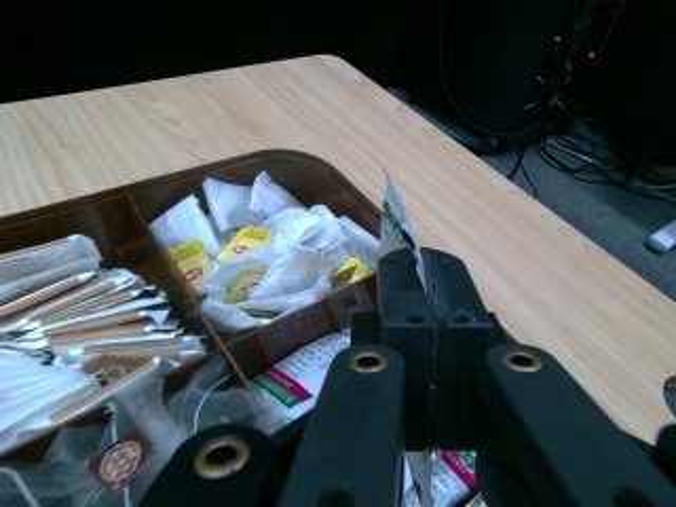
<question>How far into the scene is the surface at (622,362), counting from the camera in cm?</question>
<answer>31.5 cm.</answer>
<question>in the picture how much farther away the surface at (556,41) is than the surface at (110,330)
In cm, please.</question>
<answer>137.3 cm.</answer>
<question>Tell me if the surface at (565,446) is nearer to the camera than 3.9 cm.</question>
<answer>No.</answer>
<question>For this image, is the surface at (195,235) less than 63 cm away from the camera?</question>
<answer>Yes.</answer>
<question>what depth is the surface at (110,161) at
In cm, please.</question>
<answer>40.0 cm.</answer>
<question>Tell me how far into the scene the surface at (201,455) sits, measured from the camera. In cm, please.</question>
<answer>5.6 cm.</answer>
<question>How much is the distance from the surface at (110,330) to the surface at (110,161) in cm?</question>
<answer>21.0 cm.</answer>
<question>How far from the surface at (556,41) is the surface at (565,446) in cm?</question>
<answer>192.5 cm.</answer>
